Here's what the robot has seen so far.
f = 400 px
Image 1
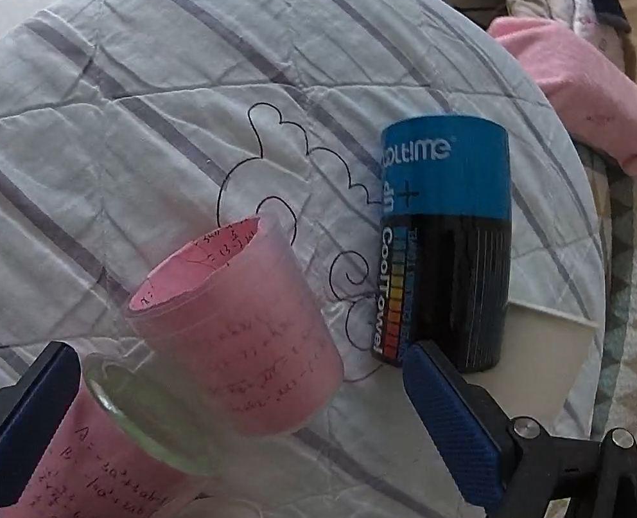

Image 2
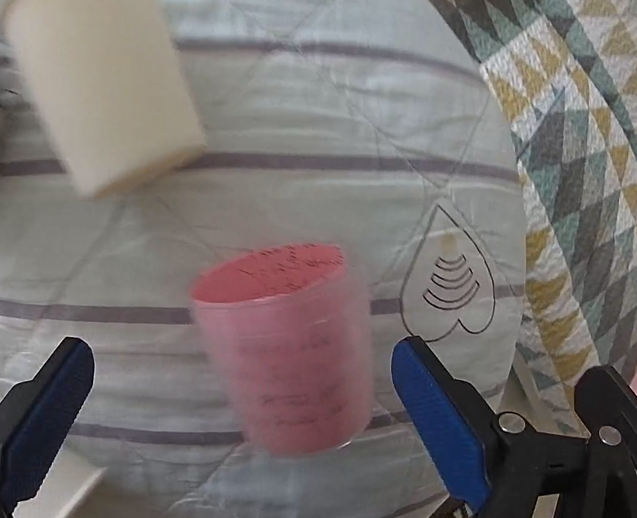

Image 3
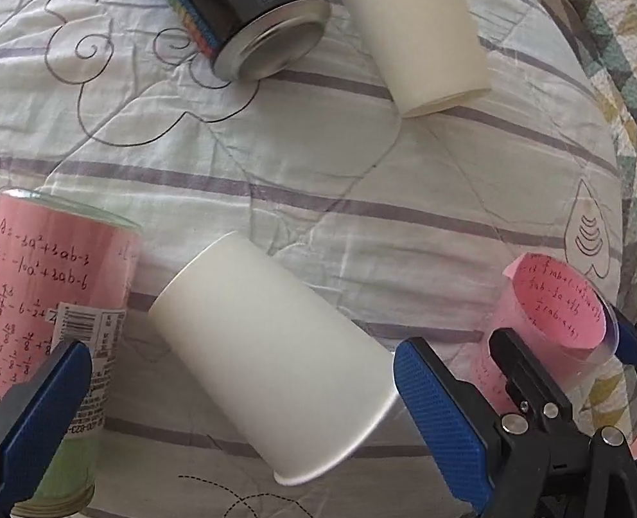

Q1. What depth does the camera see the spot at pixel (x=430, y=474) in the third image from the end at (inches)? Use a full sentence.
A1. From the lens, the spot at pixel (x=430, y=474) in the third image from the end is about 8.7 inches away.

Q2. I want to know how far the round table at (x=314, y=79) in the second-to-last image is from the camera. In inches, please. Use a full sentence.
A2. The round table at (x=314, y=79) in the second-to-last image lies at roughly 7.1 inches from the camera.

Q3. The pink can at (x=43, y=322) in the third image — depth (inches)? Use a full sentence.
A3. Relative to the camera, the pink can at (x=43, y=322) in the third image sits at a depth of 4.3 inches.

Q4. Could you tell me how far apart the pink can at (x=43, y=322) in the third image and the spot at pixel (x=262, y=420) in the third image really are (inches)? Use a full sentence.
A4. The estimated distance from the spot at pixel (x=262, y=420) in the third image to the pink can at (x=43, y=322) in the third image is 3.3 inches.

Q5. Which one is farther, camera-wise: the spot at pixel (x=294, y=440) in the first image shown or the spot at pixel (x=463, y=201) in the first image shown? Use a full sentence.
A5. Comparing the spot at pixel (x=294, y=440) in the first image shown with the spot at pixel (x=463, y=201) in the first image shown, the object at greater depth is the spot at pixel (x=294, y=440) in the first image shown.

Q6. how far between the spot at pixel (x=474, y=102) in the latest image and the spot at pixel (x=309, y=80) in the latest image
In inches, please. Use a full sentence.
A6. The straight-line distance between the spot at pixel (x=474, y=102) in the latest image and the spot at pixel (x=309, y=80) in the latest image is 4.2 inches.

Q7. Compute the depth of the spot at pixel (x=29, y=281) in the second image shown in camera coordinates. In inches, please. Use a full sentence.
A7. From where the picture was taken, the spot at pixel (x=29, y=281) in the second image shown is about 5.7 inches away.

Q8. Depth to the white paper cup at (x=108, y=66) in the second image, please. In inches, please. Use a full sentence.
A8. The white paper cup at (x=108, y=66) in the second image is at a depth of 4.2 inches.

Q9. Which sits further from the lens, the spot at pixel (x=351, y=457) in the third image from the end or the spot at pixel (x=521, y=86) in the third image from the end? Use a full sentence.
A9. When the spot at pixel (x=521, y=86) in the third image from the end and the spot at pixel (x=351, y=457) in the third image from the end are compared by camera distance, the farther is the spot at pixel (x=521, y=86) in the third image from the end.

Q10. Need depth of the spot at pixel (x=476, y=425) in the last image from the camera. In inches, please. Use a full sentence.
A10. From the lens, the spot at pixel (x=476, y=425) in the last image is about 3.1 inches away.

